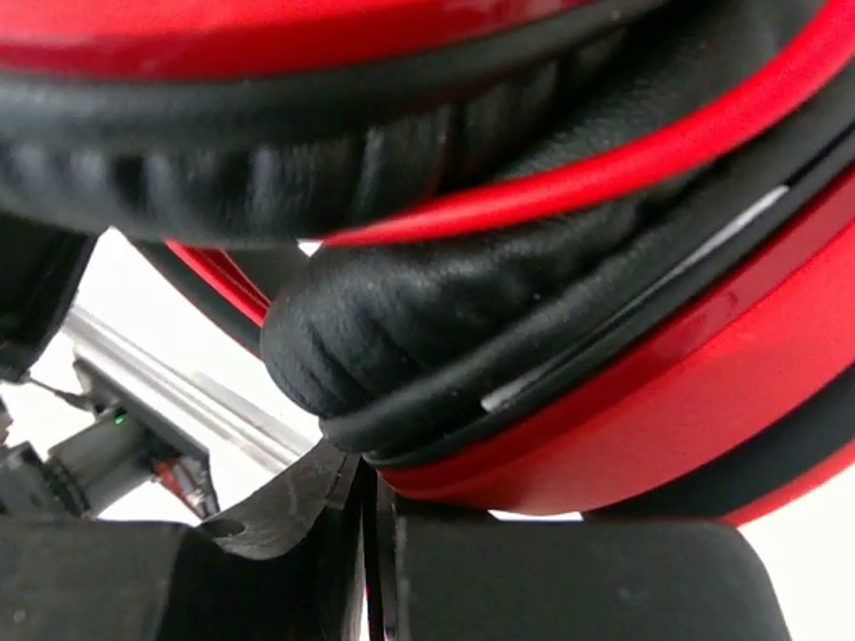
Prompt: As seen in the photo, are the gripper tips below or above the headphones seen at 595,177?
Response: below

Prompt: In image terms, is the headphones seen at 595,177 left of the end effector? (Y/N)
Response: N

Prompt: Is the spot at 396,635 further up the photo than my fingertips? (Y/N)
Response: N

